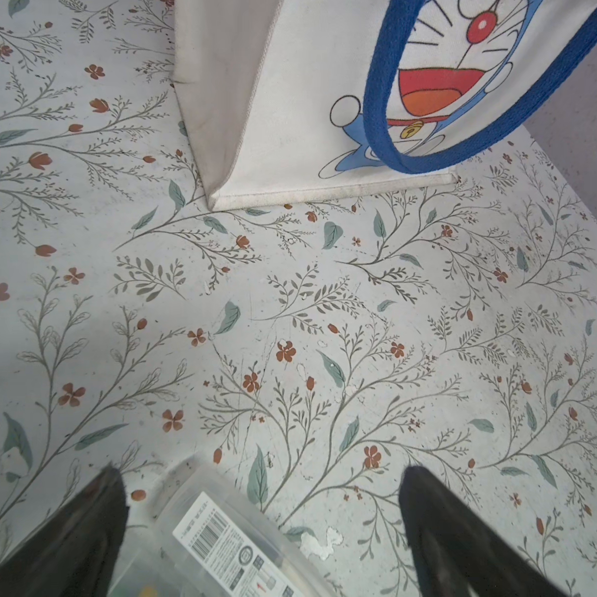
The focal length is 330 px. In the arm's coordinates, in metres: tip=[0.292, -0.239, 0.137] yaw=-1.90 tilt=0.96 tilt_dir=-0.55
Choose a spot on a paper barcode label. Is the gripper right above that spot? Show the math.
Paper barcode label: at (208, 533)
Spot straight below the gripper: (213, 476)
Gap right in the picture ≈ -0.002 m
Gap up in the picture ≈ -0.026 m
Picture right, in the arm's axes = (cos(yaw), sin(yaw)) = (cos(-1.90), sin(-1.90)) = (-0.323, -0.946)
Picture up, in the arm's axes = (-sin(yaw), cos(yaw)) = (0.946, -0.323)
Move = gap right × picture right + gap up × picture up = -0.002 × (-0.323, -0.946) + (-0.026) × (0.946, -0.323) = (-0.024, 0.010) m
New position = tip + move = (0.292, -0.239) + (-0.024, 0.010) = (0.268, -0.229) m
Distance to move = √((-0.024)² + 0.010²) = 0.026 m
Lined up (within 0.02 m)? 0.026 ≥ 0.02, so no
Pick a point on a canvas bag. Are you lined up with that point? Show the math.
Canvas bag: at (341, 98)
Spot straight below the gripper: (213, 476)
Gap right in the picture ≈ 0.056 m
Gap up in the picture ≈ 0.211 m
Picture right, in the arm's axes = (cos(yaw), sin(yaw)) = (cos(-1.90), sin(-1.90)) = (-0.323, -0.946)
Picture up, in the arm's axes = (-sin(yaw), cos(yaw)) = (0.946, -0.323)
Move = gap right × picture right + gap up × picture up = 0.056 × (-0.323, -0.946) + 0.211 × (0.946, -0.323) = (0.182, -0.121) m
New position = tip + move = (0.292, -0.239) + (0.182, -0.121) = (0.474, -0.360) m
Distance to move = √(0.182² + (-0.121)²) = 0.219 m
Lined up (within 0.02 m)? 0.219 ≥ 0.02, so no
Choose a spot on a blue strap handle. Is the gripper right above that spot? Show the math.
Blue strap handle: at (566, 65)
Spot straight below the gripper: (213, 476)
Gap right in the picture ≈ 0.209 m
Gap up in the picture ≈ 0.241 m
Picture right, in the arm's axes = (cos(yaw), sin(yaw)) = (cos(-1.90), sin(-1.90)) = (-0.323, -0.946)
Picture up, in the arm's axes = (-sin(yaw), cos(yaw)) = (0.946, -0.323)
Move = gap right × picture right + gap up × picture up = 0.209 × (-0.323, -0.946) + 0.241 × (0.946, -0.323) = (0.160, -0.276) m
New position = tip + move = (0.292, -0.239) + (0.160, -0.276) = (0.452, -0.515) m
Distance to move = √(0.160² + (-0.276)²) = 0.319 m
Lined up (within 0.02 m)? 0.319 ≥ 0.02, so no
